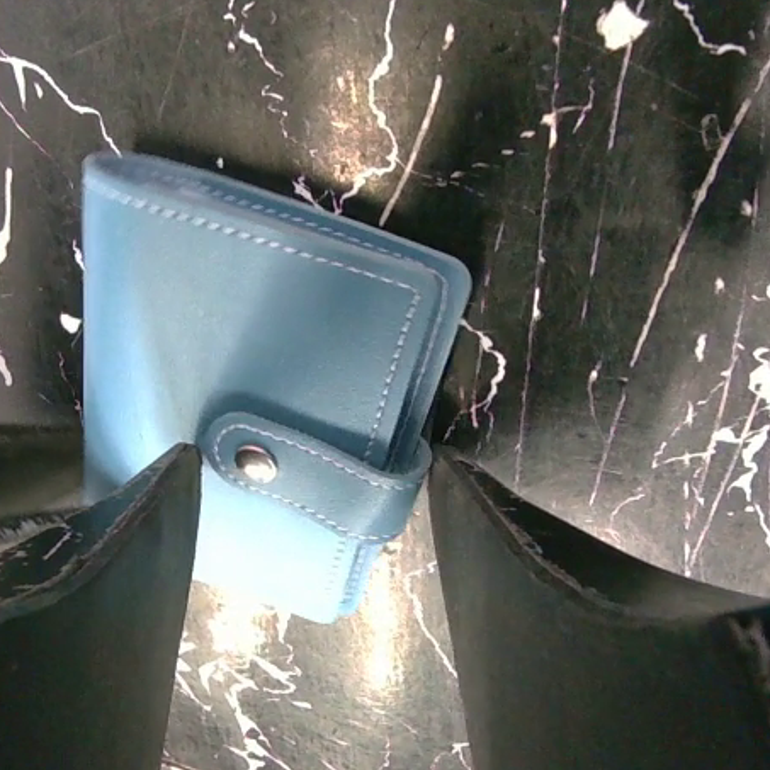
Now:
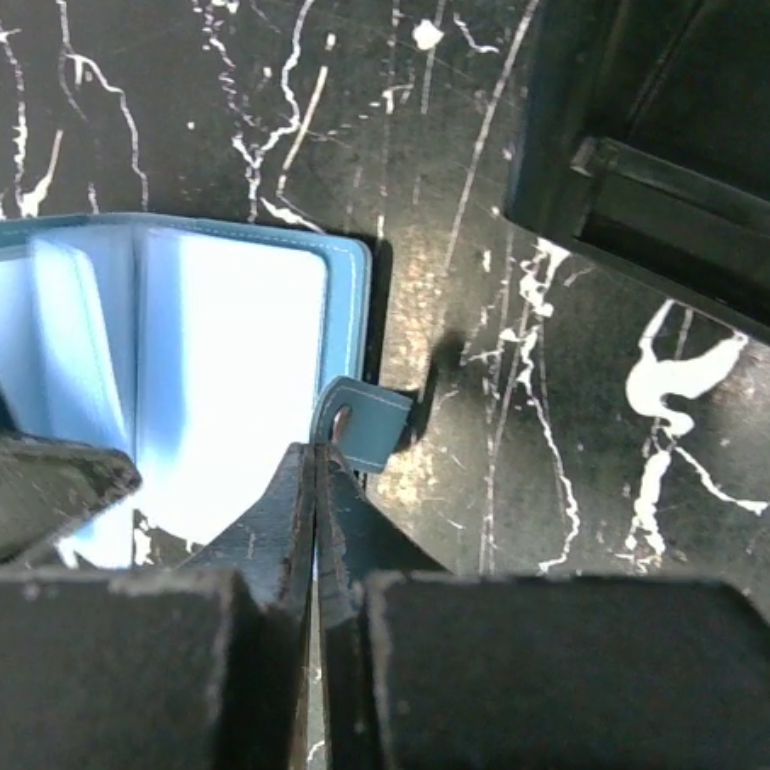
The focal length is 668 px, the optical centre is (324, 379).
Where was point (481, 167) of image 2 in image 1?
[703, 225]
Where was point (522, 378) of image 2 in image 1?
[740, 482]
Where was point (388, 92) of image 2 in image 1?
[550, 116]
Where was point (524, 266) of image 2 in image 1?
[758, 354]
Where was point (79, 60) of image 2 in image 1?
[17, 65]
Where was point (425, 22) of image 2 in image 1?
[619, 5]
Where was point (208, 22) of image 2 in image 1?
[229, 5]
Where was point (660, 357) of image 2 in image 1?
out of view
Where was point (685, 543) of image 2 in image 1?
out of view
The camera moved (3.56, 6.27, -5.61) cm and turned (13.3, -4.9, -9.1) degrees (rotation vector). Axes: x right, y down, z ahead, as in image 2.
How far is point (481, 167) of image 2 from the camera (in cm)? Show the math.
Match in image 1: (703, 225)
Lens distortion: small
Without the rotation = (703, 225) rotated by (-13.3, 4.9, 9.1) degrees = (784, 447)
Shift in x = 784 - 481 = 303 px
Pixels from centre = 784 - 324 = 460 px
Depth = (focal length * move right - pixels from centre * move ahead) / shift = (668 * 3.56 - 460 * (-5.61)) / 303 = (2378.08 - (-2580.6)) / 303 = 4958.68 / 303 = 16.4 cm
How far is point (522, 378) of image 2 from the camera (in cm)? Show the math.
Match in image 1: (740, 482)
Lens distortion: small
Without the rotation = (740, 482) rotated by (-13.3, 4.9, 9.1) degrees = (825, 743)
Shift in y = 743 - 378 = 365 px
Pixels from centre = 743 - 379 = 364 px
Depth = (focal length * move down - pixels from centre * move ahead) / shift = (668 * 6.27 - 364 * (-5.61)) / 365 = (4188.36 - (-2042.04)) / 365 = 6230.4 / 365 = 17.1 cm
